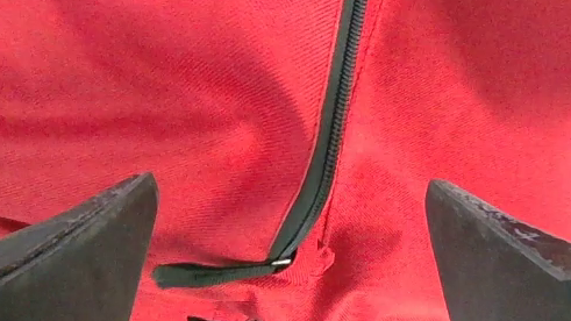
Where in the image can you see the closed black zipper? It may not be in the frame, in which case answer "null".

[338, 100]

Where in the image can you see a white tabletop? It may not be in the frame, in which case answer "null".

null

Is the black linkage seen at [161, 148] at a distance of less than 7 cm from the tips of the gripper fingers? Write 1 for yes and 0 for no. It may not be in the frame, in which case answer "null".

null

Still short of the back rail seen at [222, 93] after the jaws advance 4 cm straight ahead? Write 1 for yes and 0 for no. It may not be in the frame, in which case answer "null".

null

